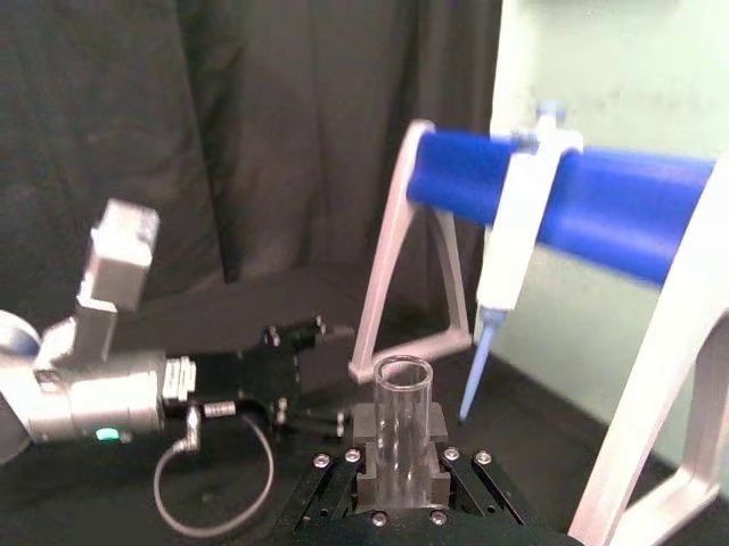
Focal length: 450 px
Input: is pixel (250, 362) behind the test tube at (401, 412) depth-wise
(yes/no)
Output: yes
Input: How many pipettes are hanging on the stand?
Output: There is one pipette hanging on the stand.
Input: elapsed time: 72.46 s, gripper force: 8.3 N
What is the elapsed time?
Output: The elapsed time is 72.46 s.
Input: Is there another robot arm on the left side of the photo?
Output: Yes, there is another robot arm on the left.
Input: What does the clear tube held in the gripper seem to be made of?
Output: It seems to be made of clear glass or plastic.
